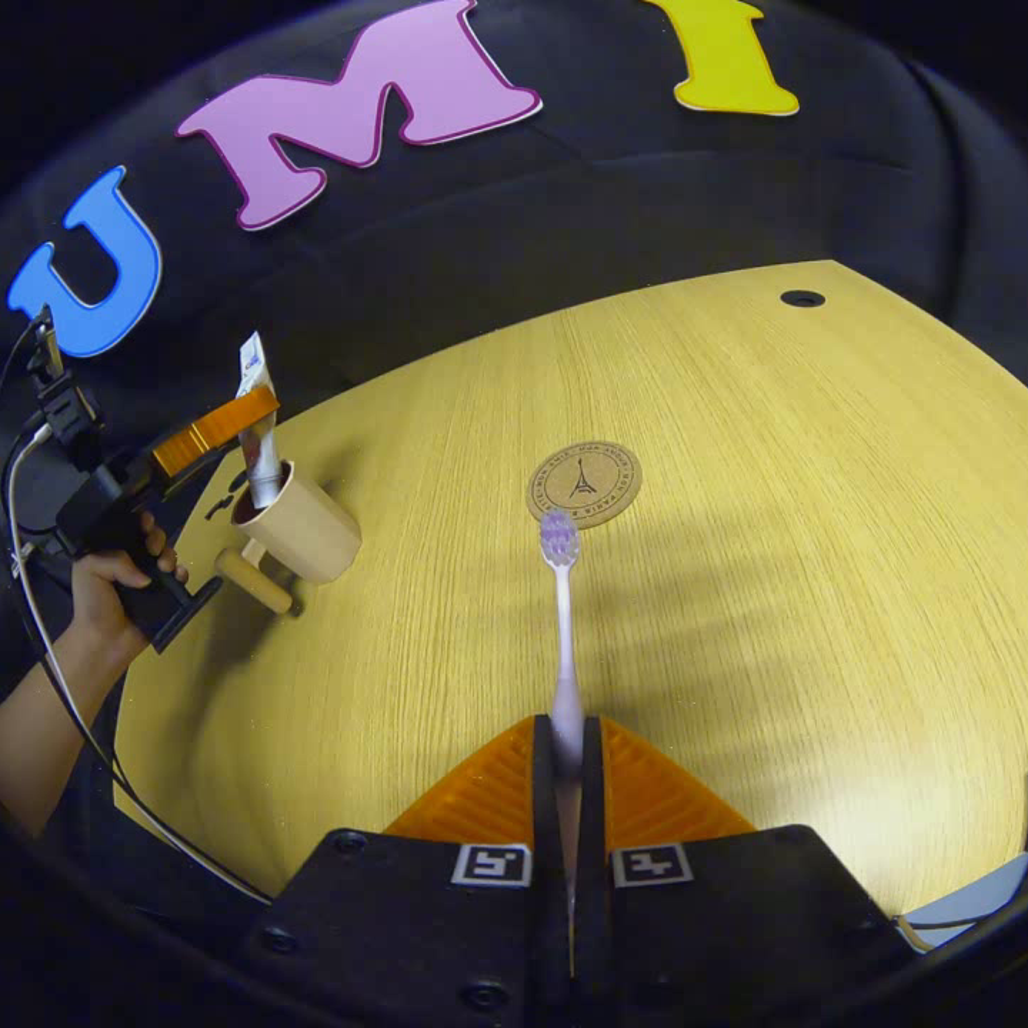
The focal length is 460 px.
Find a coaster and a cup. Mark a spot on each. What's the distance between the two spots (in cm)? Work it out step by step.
Coaster: pixel (584, 483), depth ≈ 35.0 cm
Cup: pixel (301, 526), depth ≈ 33.7 cm
Gap in the image plane ≈ 23.3 cm
Depth gap = 35.0 − 33.7 = 1.3 cm
Total distance = √(gap in the image plane² + depth gap²) = √(23.3² + 1.3²) = 23.3 cm
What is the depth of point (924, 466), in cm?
24.4
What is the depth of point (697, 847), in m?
0.062
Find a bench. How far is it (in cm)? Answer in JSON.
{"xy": [861, 571], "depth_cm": 22.4}
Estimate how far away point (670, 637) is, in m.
0.248
